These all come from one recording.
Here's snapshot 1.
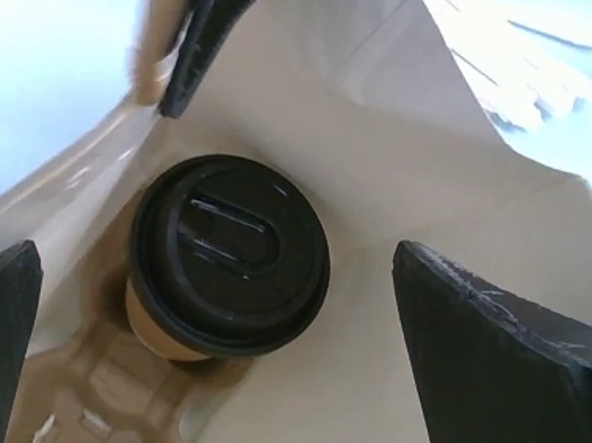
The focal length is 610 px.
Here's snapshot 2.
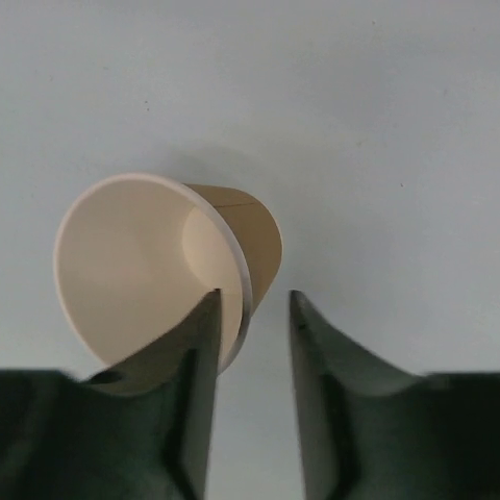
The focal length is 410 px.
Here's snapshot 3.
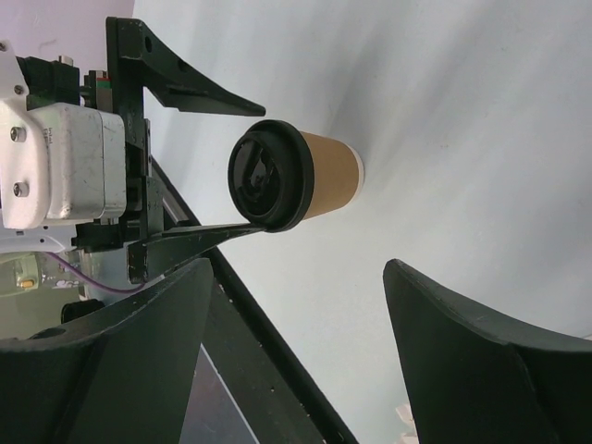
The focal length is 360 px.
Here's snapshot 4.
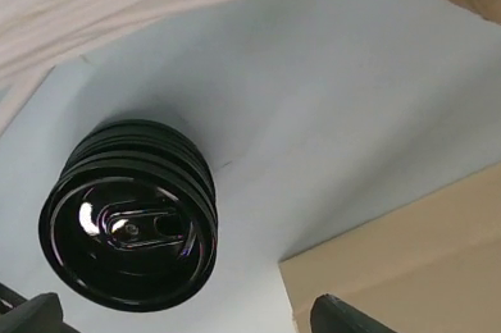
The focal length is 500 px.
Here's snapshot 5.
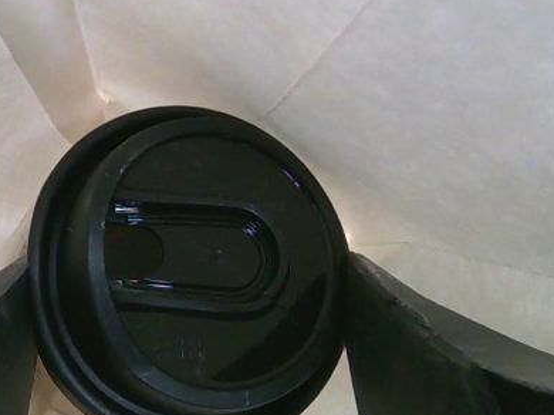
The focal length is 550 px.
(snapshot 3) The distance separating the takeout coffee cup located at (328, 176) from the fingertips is 0.14 meters.
